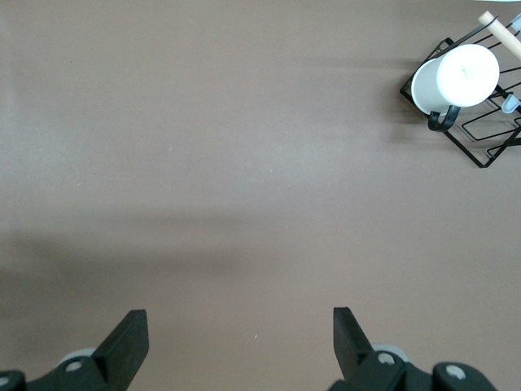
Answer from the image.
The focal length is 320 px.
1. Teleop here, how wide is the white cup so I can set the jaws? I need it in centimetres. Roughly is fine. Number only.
8
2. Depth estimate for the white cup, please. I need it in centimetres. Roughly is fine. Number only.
45
